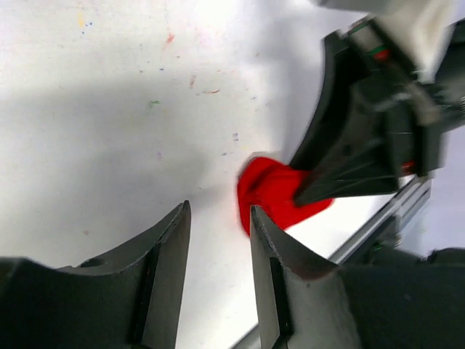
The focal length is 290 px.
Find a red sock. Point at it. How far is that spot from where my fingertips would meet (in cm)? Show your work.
Where the fingertips would meet: pixel (220, 210), depth ≈ 14.9 cm
Red sock: pixel (269, 183), depth ≈ 21.0 cm
Ahead = object depth - fingertip depth = 21.0 - 14.9 = 6.1 cm
Right of the fingertips ≈ 3.4 cm
Down from the fingertips ≈ -1.2 cm
Straight-line distance = √(ahead² + right² + down²) = √(6.1² + 3.4² + (-1.2)²) = 7.1 cm
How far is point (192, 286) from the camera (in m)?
0.21
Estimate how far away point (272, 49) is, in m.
0.22
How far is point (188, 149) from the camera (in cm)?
18.4
